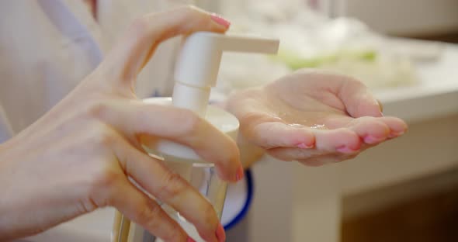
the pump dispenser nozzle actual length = 63 millimeters
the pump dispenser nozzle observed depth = 463 millimeters
